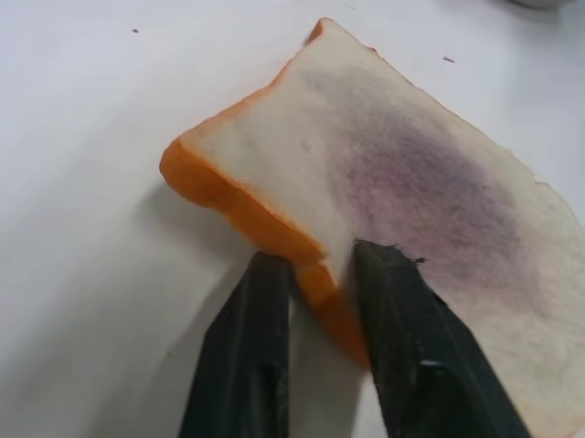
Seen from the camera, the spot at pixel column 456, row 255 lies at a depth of 0.111 m.
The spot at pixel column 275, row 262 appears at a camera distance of 0.085 m.
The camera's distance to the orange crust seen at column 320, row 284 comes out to 0.089 m.
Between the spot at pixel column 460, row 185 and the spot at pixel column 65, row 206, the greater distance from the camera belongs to the spot at pixel column 460, row 185.
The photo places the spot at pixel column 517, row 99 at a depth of 0.186 m.
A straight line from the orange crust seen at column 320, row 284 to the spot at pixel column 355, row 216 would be 0.024 m long.
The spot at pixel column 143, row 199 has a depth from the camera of 0.098 m.
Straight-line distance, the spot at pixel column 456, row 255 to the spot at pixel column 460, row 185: 0.028 m.
